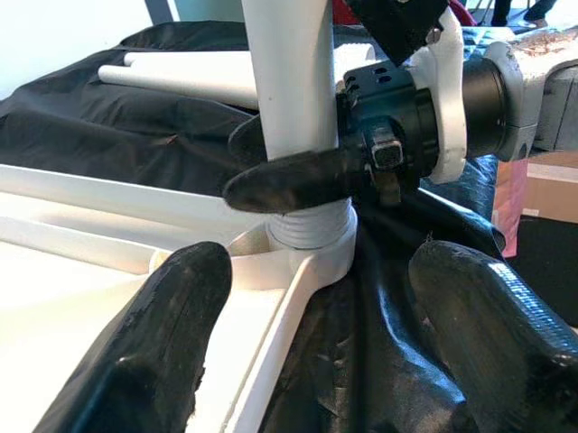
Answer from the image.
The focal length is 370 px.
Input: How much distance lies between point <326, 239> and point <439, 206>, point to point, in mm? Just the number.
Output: 90
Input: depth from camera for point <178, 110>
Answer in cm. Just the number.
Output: 38.6
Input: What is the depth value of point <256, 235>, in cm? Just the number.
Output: 23.0
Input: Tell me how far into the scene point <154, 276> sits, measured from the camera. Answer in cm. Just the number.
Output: 7.8
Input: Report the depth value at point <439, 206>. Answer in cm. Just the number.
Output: 24.6
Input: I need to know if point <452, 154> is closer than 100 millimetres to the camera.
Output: Nope.
